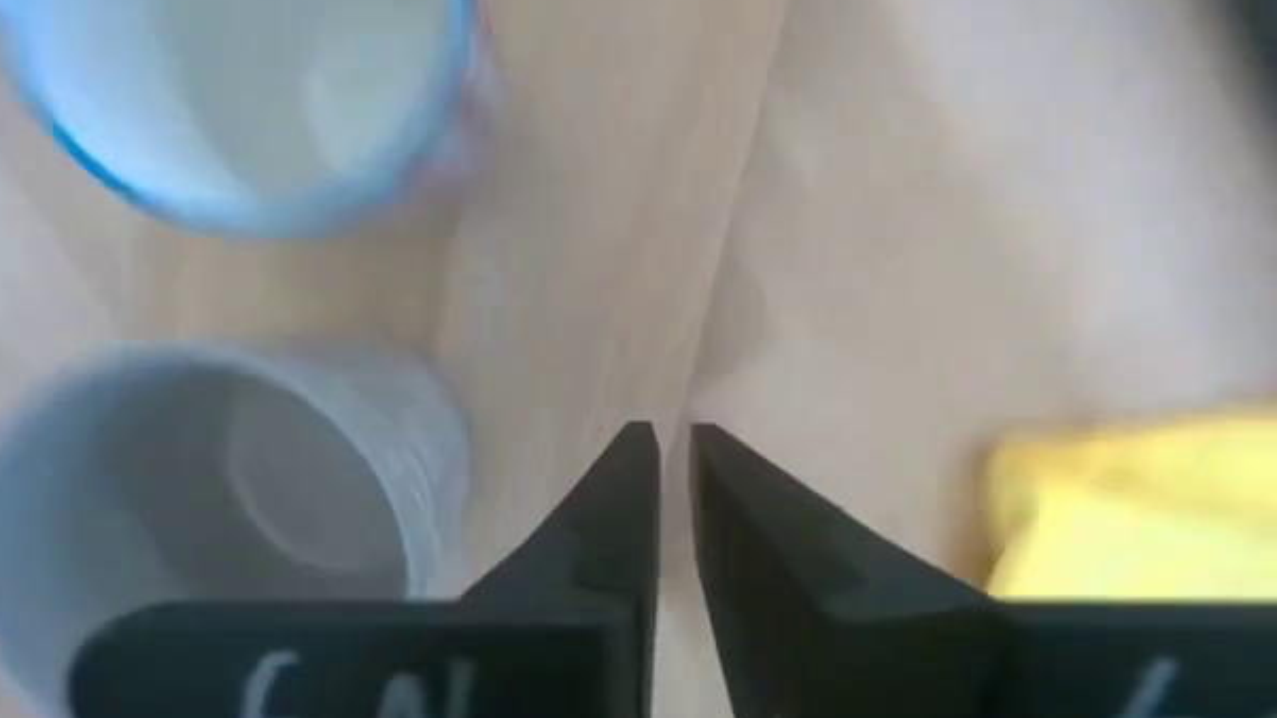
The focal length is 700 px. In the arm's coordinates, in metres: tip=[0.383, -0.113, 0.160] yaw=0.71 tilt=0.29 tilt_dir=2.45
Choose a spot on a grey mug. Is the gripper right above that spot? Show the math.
Grey mug: at (196, 496)
Spot straight below the gripper: (649, 378)
Error right in the image ≈ -0.140 m
Error up in the image ≈ -0.034 m
Image right, in the arm's axes = (cos(yaw), sin(yaw)) = (cos(0.71), sin(0.71)) = (0.758, 0.652)
Image up, in the arm's axes = (-sin(yaw), cos(yaw)) = (-0.652, 0.758)
Move = error right × image right + error up × image up = -0.140 × (0.758, 0.652) + (-0.034) × (-0.652, 0.758) = (-0.084, -0.117) m
New position = tip + move = (0.383, -0.113) + (-0.084, -0.117) = (0.299, -0.230) m
Length of the move = √((-0.084)² + (-0.117)²) = 0.144 m
Lined up (within 0.02 m)? 0.144 ≥ 0.02, so no
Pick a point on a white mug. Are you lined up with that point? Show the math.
White mug: at (236, 73)
Spot straight below the gripper: (649, 378)
Error right in the image ≈ -0.077 m
Error up in the image ≈ 0.068 m
Image right, in the arm's axes = (cos(yaw), sin(yaw)) = (cos(0.71), sin(0.71)) = (0.758, 0.652)
Image up, in the arm's axes = (-sin(yaw), cos(yaw)) = (-0.652, 0.758)
Move = error right × image right + error up × image up = -0.077 × (0.758, 0.652) + 0.068 × (-0.652, 0.758) = (-0.103, 0.001) m
New position = tip + move = (0.383, -0.113) + (-0.103, 0.001) = (0.280, -0.112) m
Length of the move = √((-0.103)² + 0.001²) = 0.103 m
Lined up (within 0.02 m)? 0.103 ≥ 0.02, so no
